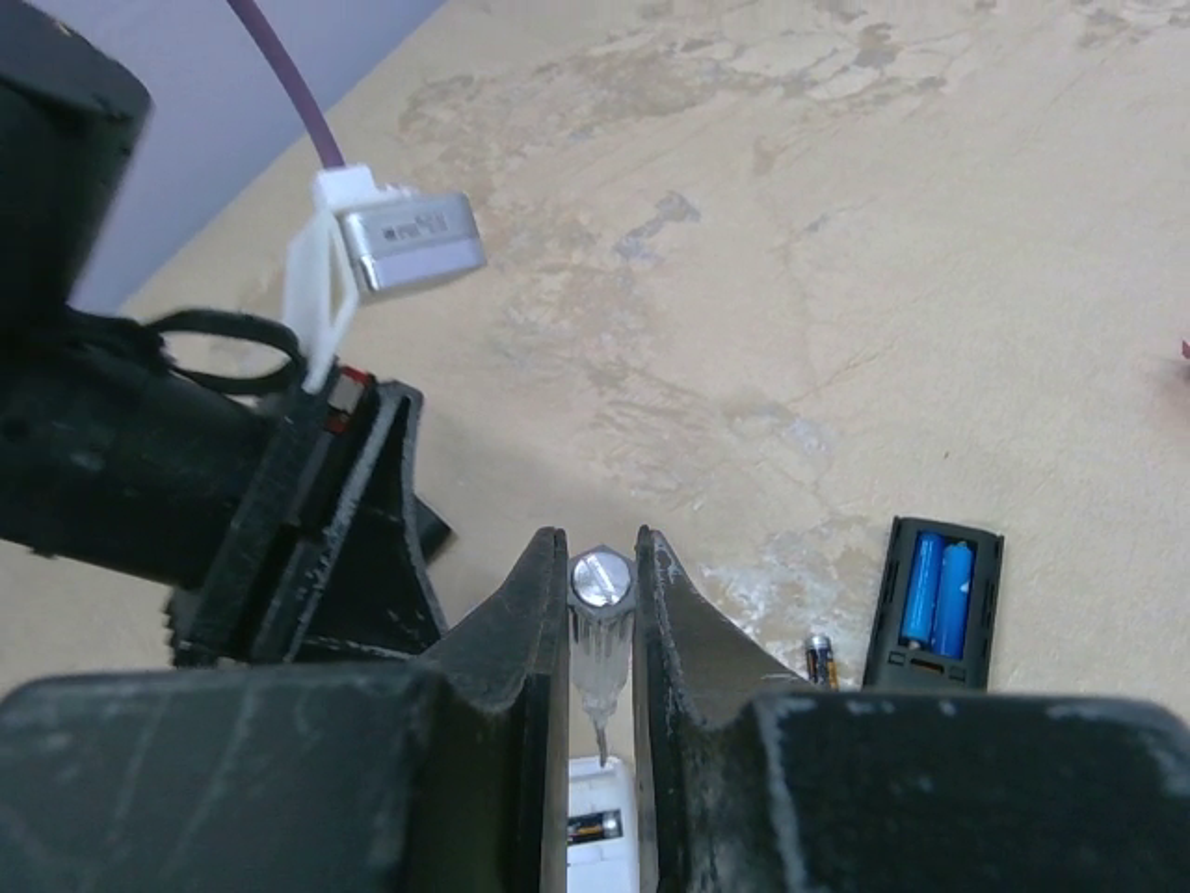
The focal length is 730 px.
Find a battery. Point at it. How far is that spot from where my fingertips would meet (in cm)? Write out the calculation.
Where the fingertips would meet: pixel (602, 546), depth ≈ 14.9 cm
Battery: pixel (926, 557), depth ≈ 27.2 cm
Forward = object depth - fingertip depth = 27.2 - 14.9 = 12.3 cm
Right of the fingertips ≈ 12.0 cm
Down from the fingertips ≈ 1.9 cm
Straight-line distance = √(forward² + right² + down²) = √(12.3² + 12.0² + 1.9²) = 17.3 cm
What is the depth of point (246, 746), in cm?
3.2
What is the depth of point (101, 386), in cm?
17.9
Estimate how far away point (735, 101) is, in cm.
46.4
